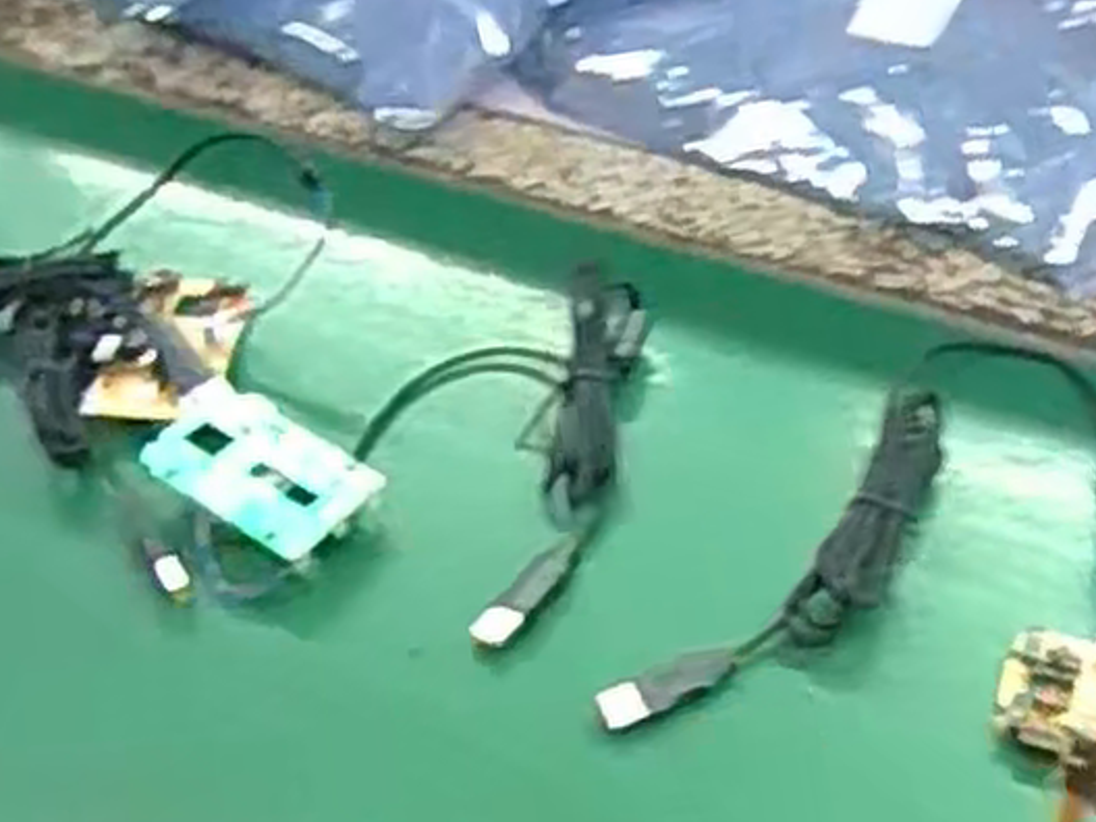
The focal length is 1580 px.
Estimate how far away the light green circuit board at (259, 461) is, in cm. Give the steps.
Edges: (171, 419), (349, 534)
Actual span ≈ 7.5 cm
Apparent span = √((349 − 171)² + (534 − 419)²) = 212 px
Distance from the camera = focal length × actual span ÷ apparent span = 1580 × 7.5 ÷ 212 = 55.9 cm
